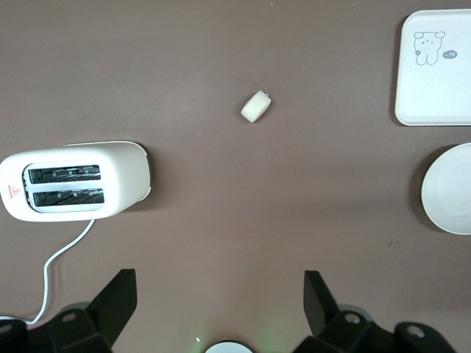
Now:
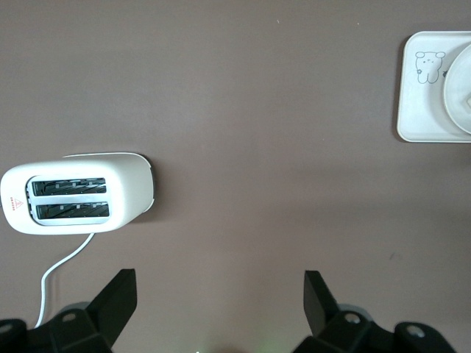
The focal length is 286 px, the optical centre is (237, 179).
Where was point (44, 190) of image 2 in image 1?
[41, 178]
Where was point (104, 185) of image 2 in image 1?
[99, 173]
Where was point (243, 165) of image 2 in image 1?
[239, 152]
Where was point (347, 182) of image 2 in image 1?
[345, 167]
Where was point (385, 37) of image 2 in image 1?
[383, 18]
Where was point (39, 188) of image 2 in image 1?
[36, 176]
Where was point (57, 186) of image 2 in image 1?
[54, 174]
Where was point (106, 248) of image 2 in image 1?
[105, 237]
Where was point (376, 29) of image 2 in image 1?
[373, 10]
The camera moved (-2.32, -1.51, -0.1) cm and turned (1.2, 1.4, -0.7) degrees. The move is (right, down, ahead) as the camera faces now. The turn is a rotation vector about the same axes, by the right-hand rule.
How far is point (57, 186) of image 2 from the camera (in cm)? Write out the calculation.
Match in image 1: (54, 174)
Lens distortion: small
Corrected for the turn = (54, 174) rotated by (-1.2, -1.4, 0.7) degrees = (44, 178)
Shift in x = 44 − 57 = -13 px
Pixels from centre = 44 − 237 = -193 px
Depth = (focal length × move right − pixels from centre × move ahead) / shift = (286 × (-2.32) − (-193) × (-0.1)) / (-13) = (-663.52 − 19.3) / (-13) = -682.82 / (-13) = 52.5 cm
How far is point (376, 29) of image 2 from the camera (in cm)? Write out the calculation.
Match in image 1: (373, 10)
Lens distortion: small
Corrected for the turn = (373, 10) rotated by (-1.2, -1.4, 0.7) degrees = (365, 21)
Shift in x = 365 − 376 = -11 px
Pixels from centre = 365 − 237 = 128 px
Depth = (focal length × move right − pixels from centre × move ahead) / shift = (286 × (-2.32) − 128 × (-0.1)) / (-11) = (-663.52 − (-12.8)) / (-11) = -650.72 / (-11) = 59.2 cm
